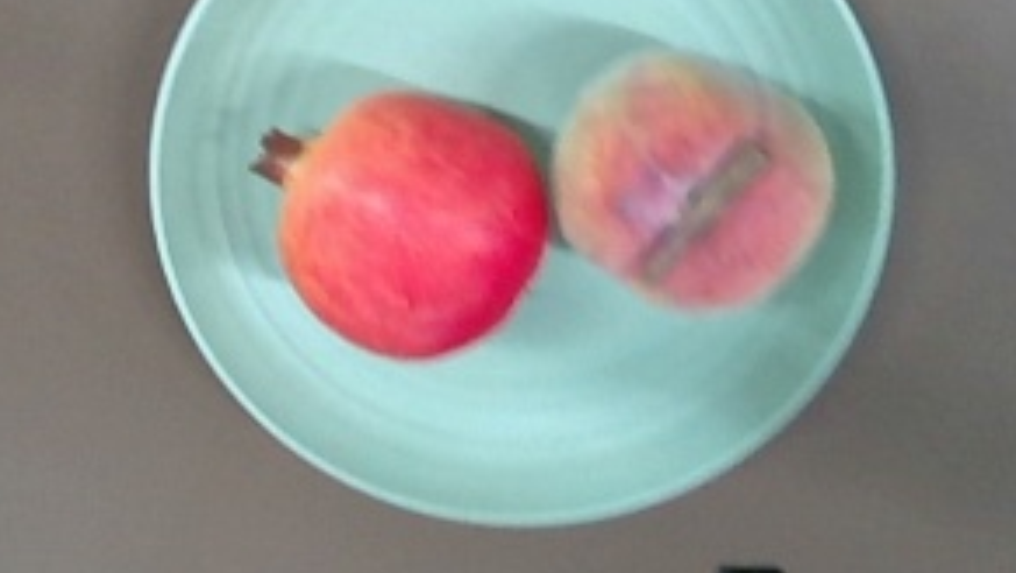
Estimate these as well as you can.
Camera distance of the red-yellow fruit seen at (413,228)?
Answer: 36.4 centimeters or so.
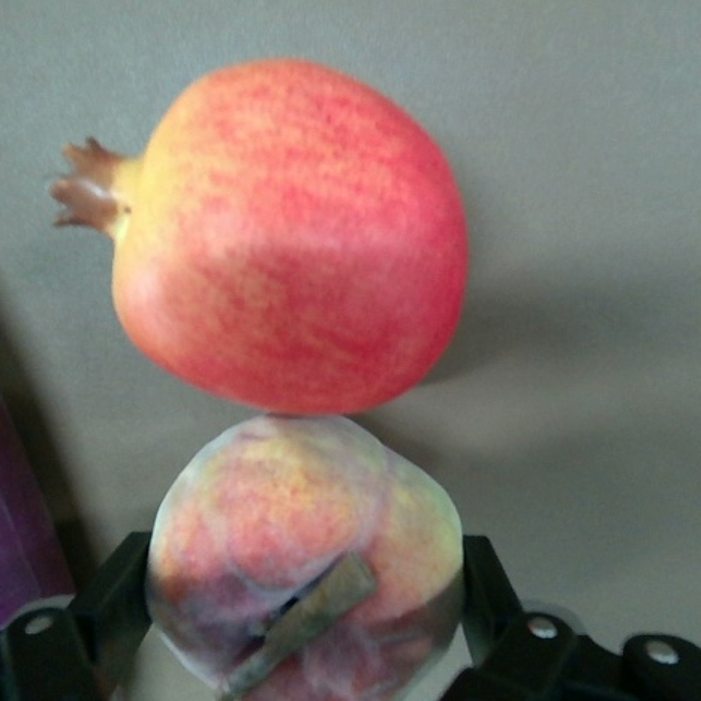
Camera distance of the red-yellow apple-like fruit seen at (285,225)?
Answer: 9.9 centimeters or so.
